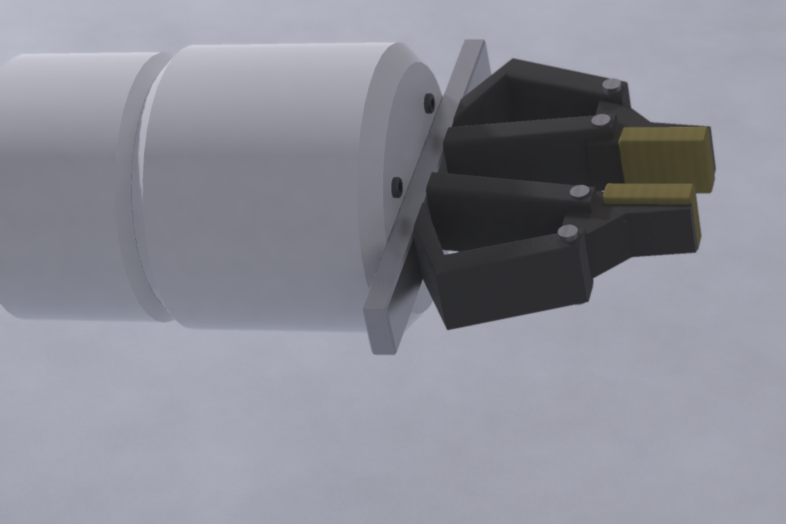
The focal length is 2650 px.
Prompt: Give me the depth of the spot at pixel (638, 255). Answer in cm. Digits only.
Response: 61.1

Prompt: checking depth order, the spot at pixel (247, 321) or the spot at pixel (308, 413) nearer the camera?
Response: spot at pixel (247, 321)

Prompt: Report the depth value at the spot at pixel (50, 330). Answer in cm. Digits only.
Response: 87.8

Prompt: Camera-to-spot at pixel (198, 321) range? Answer in cm. Digits only.
Response: 64.0

Prompt: Give me the range from the camera to the spot at pixel (556, 283). Answer in cm. Digits only.
Response: 60.0

